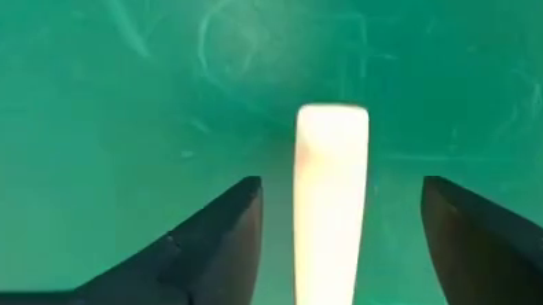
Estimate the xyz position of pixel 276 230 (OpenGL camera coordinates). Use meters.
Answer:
(0.002, -0.024, -0.139)

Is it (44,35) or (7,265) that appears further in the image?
(7,265)

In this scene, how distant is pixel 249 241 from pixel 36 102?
3.50 inches

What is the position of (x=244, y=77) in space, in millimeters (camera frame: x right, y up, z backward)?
(-8, 21, -127)

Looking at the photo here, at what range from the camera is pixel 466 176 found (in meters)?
0.126

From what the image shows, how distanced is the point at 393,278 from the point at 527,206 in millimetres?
45

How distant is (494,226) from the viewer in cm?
7.6

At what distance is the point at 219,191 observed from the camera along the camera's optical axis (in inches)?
5.46

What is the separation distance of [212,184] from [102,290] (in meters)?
0.080

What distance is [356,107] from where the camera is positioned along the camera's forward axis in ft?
0.405

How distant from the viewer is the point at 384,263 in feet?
0.450

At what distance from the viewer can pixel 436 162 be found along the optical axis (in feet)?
0.413

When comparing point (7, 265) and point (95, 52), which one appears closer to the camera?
point (95, 52)

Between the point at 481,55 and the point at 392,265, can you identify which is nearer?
the point at 481,55

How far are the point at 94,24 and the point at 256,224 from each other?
3.08 inches

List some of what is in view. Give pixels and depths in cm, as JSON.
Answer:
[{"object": "cream handle", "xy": [330, 202], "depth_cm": 12.5}]

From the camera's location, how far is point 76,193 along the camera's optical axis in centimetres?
14.6

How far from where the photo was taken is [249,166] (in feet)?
0.442
